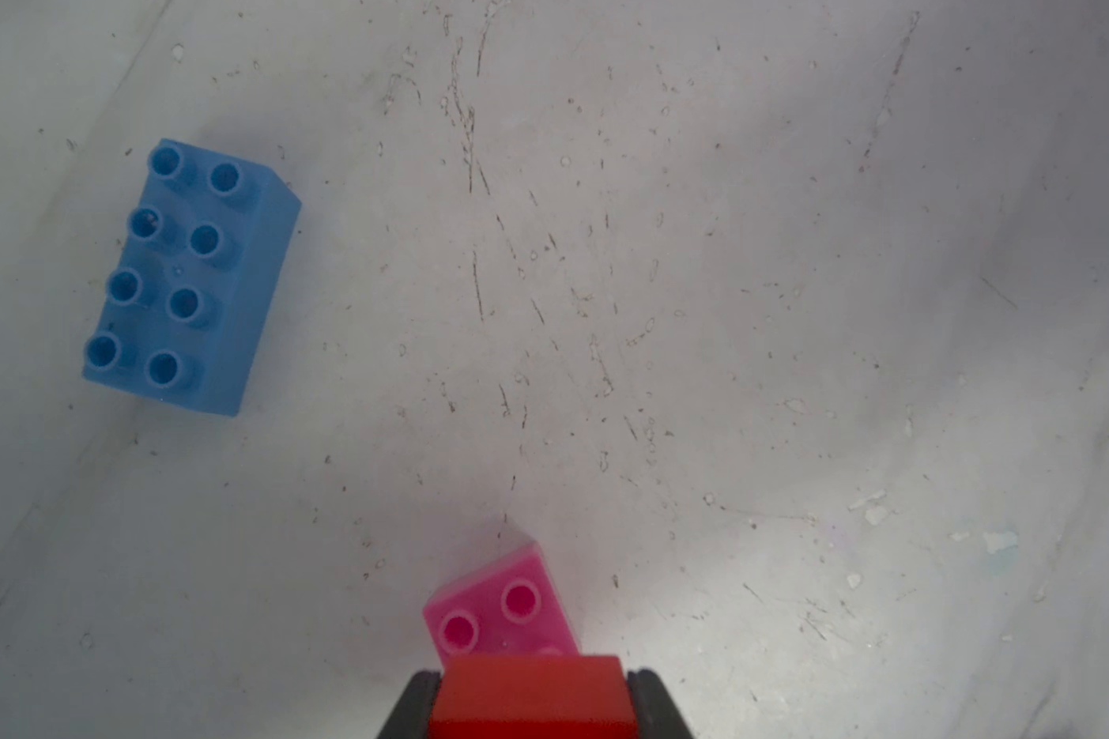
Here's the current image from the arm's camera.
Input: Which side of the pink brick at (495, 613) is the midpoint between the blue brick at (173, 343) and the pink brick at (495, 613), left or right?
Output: left
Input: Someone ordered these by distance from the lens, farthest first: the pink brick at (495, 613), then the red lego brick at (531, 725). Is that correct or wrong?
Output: correct
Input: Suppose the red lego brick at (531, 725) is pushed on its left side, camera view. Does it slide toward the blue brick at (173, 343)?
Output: no
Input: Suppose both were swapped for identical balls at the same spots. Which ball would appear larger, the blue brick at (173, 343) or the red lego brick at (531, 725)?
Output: the red lego brick
